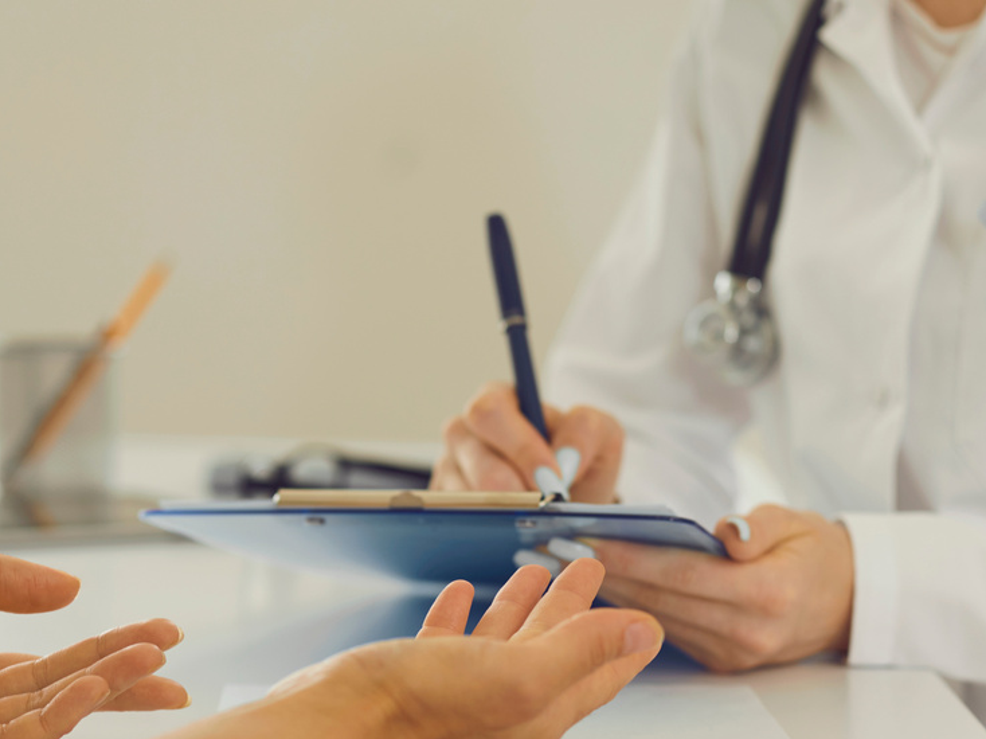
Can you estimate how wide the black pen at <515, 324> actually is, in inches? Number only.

0.5

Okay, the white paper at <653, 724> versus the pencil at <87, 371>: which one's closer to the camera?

white paper

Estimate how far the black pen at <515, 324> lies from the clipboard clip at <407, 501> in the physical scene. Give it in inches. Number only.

8.6

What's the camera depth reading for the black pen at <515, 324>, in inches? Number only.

34.0

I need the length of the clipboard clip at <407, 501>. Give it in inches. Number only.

4.0

